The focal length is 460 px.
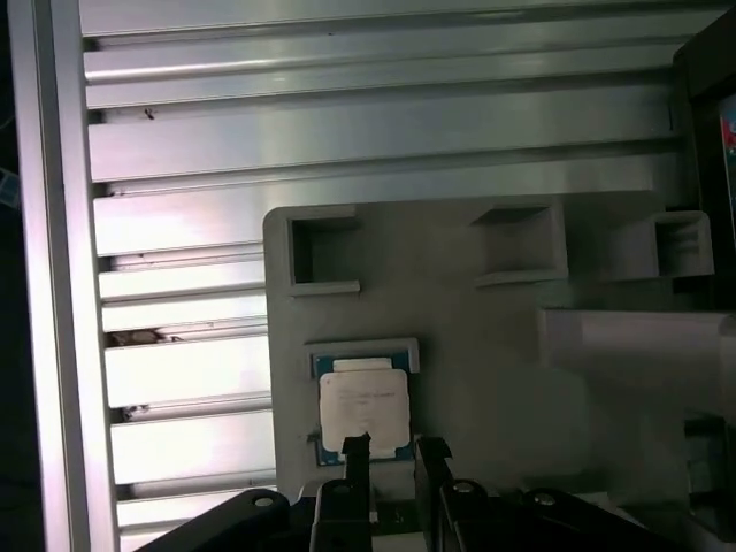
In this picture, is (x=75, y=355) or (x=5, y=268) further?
(x=5, y=268)

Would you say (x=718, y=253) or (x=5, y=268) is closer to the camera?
(x=718, y=253)

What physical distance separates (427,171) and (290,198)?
75 millimetres

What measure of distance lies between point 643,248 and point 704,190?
0.215 ft

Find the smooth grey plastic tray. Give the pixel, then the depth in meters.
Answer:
(482, 332), 0.238 meters

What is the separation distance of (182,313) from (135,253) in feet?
0.133

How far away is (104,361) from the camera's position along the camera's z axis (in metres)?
0.238

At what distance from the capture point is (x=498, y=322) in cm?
23.9

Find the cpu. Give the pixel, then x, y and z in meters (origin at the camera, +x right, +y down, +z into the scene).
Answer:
(363,408), at (-0.002, 0.062, 0.220)

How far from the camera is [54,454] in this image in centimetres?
23.2

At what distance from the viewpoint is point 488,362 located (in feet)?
0.780

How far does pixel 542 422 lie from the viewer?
0.782ft

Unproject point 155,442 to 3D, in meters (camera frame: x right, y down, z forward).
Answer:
(-0.111, 0.084, 0.236)

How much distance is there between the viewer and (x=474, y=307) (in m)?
0.238

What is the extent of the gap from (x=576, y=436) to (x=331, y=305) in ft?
0.482

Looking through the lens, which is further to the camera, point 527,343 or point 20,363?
point 20,363

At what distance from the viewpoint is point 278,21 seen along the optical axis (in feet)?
0.808

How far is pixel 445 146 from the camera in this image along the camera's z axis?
0.813 ft

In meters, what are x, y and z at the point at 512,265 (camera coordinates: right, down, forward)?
(0.076, -0.009, 0.240)
